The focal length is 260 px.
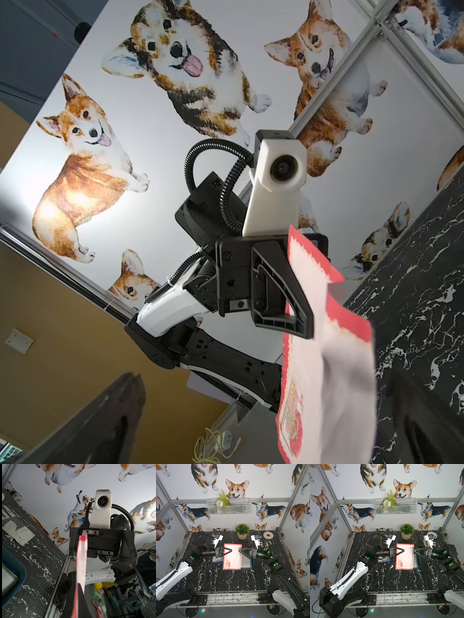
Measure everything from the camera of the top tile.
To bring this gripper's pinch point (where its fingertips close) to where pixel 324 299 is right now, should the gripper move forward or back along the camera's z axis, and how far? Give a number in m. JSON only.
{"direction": "forward", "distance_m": 0.031}

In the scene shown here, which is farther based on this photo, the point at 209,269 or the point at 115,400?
the point at 209,269

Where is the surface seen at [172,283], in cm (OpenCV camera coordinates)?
(-9.1, 7.7, 42.9)

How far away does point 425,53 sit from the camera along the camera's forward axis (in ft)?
2.00

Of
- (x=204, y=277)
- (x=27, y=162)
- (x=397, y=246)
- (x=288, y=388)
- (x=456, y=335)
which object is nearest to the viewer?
(x=288, y=388)

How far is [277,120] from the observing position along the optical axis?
71.5cm

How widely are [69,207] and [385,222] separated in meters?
0.92

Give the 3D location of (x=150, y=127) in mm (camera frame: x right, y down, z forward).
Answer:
(-216, -266, 751)

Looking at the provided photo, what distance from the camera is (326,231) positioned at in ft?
2.48

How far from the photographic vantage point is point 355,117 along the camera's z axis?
0.69m

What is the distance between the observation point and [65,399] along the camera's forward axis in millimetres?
1048

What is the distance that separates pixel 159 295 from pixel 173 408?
0.70 metres

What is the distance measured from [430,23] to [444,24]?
31 mm

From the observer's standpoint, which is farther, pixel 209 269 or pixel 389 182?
pixel 389 182

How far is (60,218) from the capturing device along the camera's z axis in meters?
0.81

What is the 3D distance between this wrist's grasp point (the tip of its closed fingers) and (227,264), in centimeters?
12.7

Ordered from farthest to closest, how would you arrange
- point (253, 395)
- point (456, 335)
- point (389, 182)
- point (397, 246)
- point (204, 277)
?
point (389, 182) → point (397, 246) → point (253, 395) → point (456, 335) → point (204, 277)

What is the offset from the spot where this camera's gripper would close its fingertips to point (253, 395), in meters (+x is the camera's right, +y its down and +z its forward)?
(0.031, 0.244, 0.404)

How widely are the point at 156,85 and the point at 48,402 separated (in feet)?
3.65

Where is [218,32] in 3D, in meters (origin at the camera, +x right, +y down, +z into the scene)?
(-0.028, -0.484, 0.693)

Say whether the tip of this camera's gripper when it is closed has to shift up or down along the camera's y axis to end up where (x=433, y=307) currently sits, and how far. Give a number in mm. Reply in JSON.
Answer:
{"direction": "down", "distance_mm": 87}

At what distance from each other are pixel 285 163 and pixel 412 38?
0.72m

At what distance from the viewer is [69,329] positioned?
1003 mm

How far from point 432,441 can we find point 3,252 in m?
1.20

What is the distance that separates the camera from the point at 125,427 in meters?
0.09

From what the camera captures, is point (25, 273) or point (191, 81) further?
point (25, 273)

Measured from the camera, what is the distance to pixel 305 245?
155 millimetres
